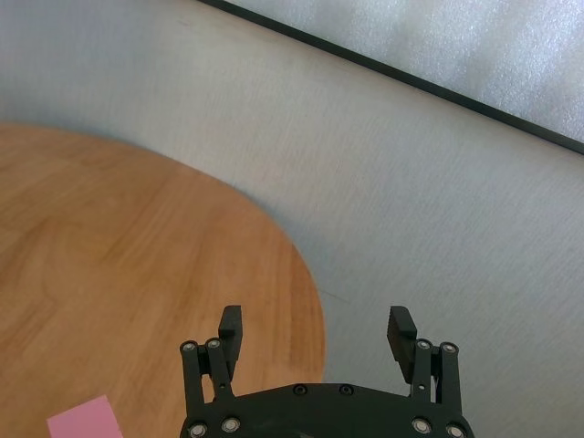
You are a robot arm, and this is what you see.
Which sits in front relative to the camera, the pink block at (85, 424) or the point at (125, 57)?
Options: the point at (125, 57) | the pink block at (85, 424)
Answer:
the pink block at (85, 424)
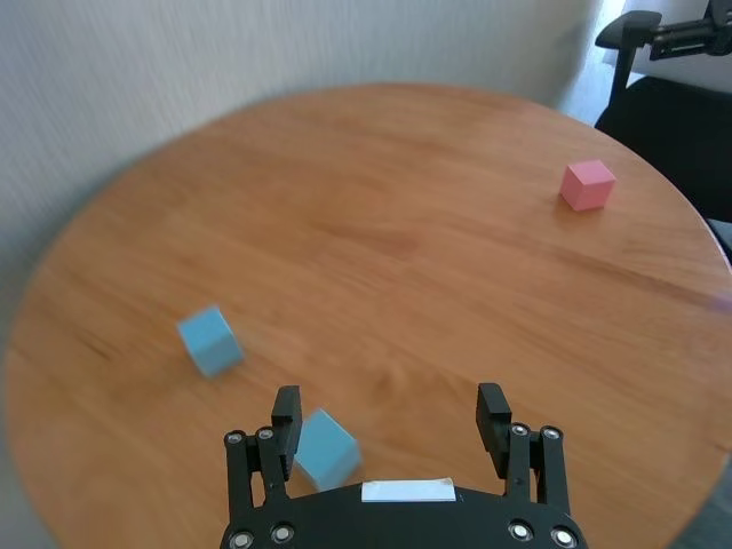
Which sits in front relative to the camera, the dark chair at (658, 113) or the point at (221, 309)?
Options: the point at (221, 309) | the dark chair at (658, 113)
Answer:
the point at (221, 309)
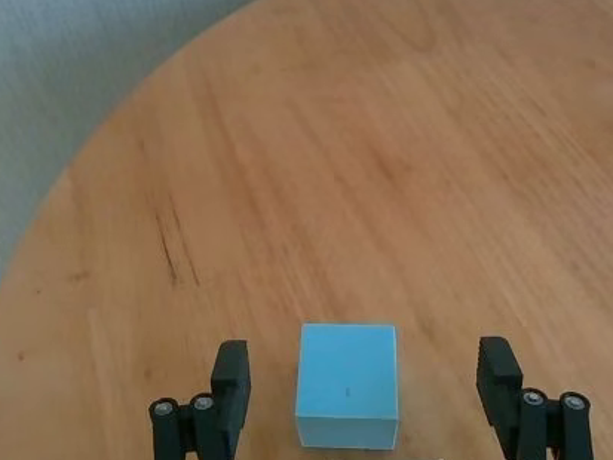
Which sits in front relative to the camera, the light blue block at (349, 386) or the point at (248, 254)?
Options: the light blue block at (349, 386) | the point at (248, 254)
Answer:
the light blue block at (349, 386)
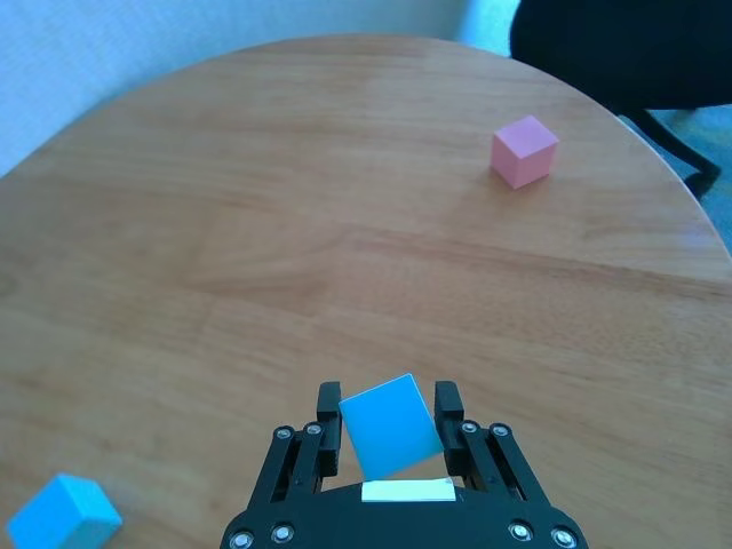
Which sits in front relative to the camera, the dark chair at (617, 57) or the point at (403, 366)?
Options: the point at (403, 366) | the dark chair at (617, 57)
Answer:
the point at (403, 366)
